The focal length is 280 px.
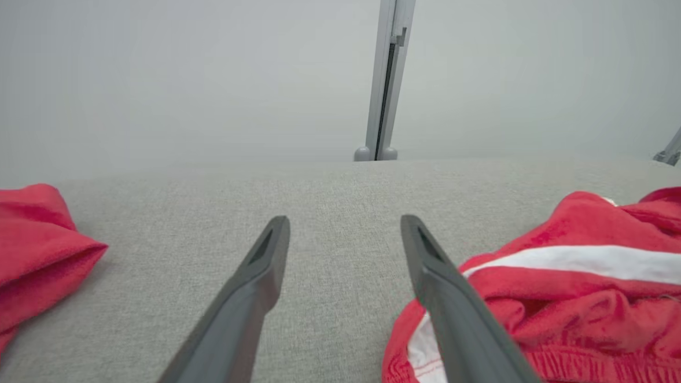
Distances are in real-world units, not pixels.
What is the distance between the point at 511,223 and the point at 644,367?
153mm

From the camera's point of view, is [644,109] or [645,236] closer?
[645,236]

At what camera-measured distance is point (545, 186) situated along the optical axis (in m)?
0.346

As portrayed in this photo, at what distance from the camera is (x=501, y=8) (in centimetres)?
58.4

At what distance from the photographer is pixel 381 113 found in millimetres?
685

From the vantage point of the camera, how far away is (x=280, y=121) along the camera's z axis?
2.139 ft

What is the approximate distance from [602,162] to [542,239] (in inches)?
14.76

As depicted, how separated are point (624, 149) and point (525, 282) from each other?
109.3 cm

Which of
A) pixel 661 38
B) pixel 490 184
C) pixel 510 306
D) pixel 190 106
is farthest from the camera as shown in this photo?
pixel 661 38

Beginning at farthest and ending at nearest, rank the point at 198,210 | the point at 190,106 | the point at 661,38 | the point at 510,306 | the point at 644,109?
the point at 644,109 → the point at 661,38 → the point at 190,106 → the point at 198,210 → the point at 510,306

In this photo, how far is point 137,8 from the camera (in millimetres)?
501

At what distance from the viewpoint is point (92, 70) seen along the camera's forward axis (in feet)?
1.768

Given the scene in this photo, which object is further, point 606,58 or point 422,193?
point 606,58

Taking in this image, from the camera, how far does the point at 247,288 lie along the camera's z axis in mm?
72

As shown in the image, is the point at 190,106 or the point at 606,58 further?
the point at 606,58

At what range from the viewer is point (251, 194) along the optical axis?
0.996ft

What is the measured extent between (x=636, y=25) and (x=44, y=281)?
1.115 m

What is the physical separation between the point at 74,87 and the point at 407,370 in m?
0.739

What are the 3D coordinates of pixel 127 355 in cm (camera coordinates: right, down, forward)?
(-12.3, 9.4, 15.9)

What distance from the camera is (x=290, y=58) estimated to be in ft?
1.918

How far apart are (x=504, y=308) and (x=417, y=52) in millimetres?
604

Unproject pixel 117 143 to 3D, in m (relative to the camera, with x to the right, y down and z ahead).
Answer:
(-0.476, -0.103, 0.619)

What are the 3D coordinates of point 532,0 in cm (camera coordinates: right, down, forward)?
(40.6, -40.6, 58.1)
